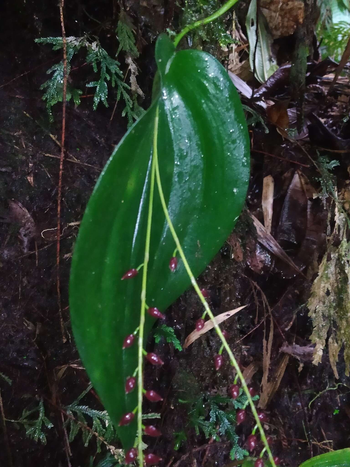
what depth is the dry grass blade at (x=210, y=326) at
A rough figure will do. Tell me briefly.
20 cm, roughly.
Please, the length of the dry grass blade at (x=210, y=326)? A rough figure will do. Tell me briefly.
I'd put the dry grass blade at (x=210, y=326) at 4 cm.
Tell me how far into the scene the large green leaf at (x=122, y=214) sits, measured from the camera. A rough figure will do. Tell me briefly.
It's roughly 13 cm from the lens.
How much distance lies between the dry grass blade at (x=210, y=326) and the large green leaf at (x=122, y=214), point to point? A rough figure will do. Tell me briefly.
Just about 10 cm.
